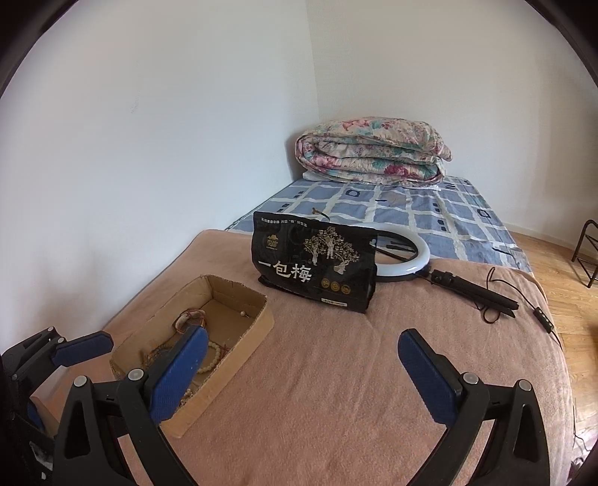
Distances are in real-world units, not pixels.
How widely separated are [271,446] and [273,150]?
1.049 meters

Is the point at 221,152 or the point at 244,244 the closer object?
the point at 244,244

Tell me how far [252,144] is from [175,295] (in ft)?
2.251

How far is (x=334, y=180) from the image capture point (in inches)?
43.42

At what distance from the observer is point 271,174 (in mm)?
989

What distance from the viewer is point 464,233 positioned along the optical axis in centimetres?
59.5

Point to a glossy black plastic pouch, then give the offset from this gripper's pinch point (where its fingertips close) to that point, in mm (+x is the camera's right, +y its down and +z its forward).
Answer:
[318,269], offset (30, -19, 268)

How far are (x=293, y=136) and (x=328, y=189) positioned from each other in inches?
15.47

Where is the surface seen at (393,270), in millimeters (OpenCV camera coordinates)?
(183, 21, 427)

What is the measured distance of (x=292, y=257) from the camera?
413 mm

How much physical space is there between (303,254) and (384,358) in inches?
8.68

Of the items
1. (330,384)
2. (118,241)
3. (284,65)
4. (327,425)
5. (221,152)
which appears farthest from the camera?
(284,65)

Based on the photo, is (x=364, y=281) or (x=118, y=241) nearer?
(x=364, y=281)

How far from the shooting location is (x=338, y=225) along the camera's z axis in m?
0.349

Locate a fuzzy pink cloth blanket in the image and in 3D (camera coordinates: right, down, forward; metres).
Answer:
[355, 374], at (0.078, 0.162, 0.291)

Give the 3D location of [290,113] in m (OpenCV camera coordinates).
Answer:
(-0.050, -0.761, 1.020)

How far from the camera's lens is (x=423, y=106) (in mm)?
1040

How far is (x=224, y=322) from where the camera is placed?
15.33 inches

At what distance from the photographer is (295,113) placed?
3.491 feet
